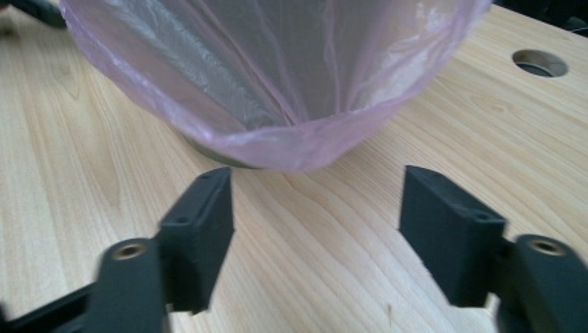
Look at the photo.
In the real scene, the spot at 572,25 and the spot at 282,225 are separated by 211.8 centimeters, point to point.
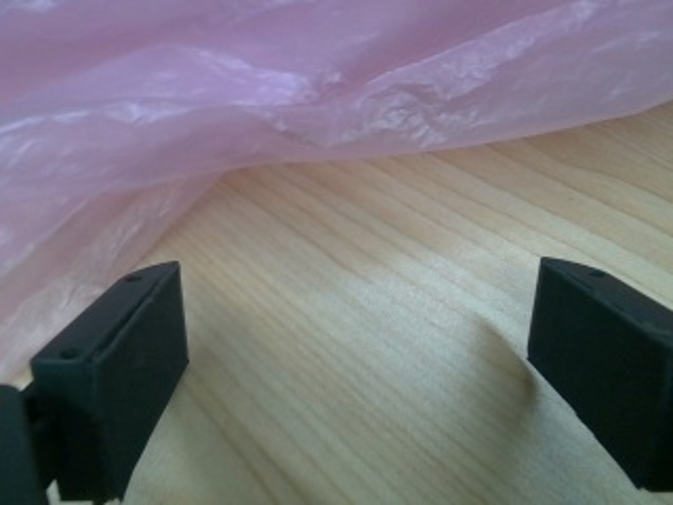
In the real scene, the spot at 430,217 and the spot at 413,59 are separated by 5.5 centimeters, point to point.
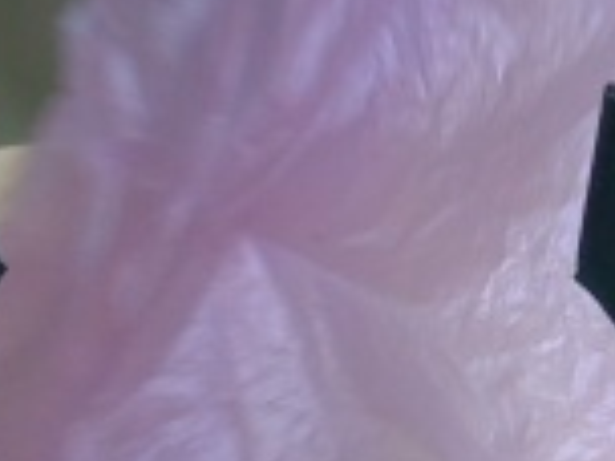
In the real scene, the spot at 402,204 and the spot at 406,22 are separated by 5.6 centimeters, point to point.
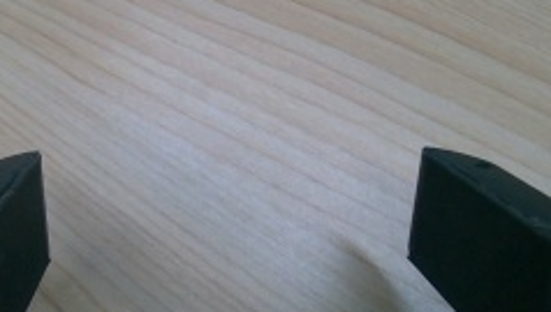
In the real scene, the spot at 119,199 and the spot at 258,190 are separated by 3.3 centimeters, point to point.
